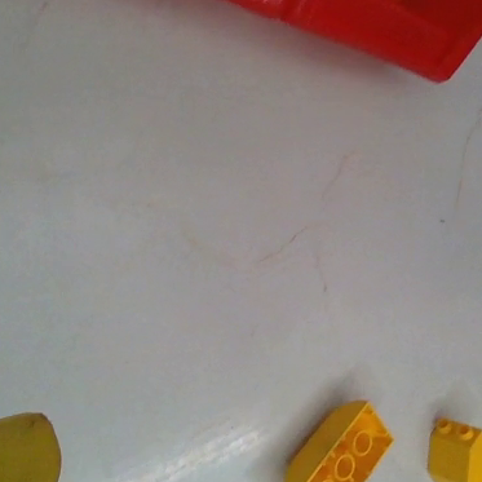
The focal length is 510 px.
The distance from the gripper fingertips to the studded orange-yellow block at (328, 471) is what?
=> Around 181 mm to the studded orange-yellow block at (328, 471).
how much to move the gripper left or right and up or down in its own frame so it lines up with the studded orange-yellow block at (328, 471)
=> To center the studded orange-yellow block at (328, 471) on the tool axis, the gripper moves 11 mm right and 140 mm down.
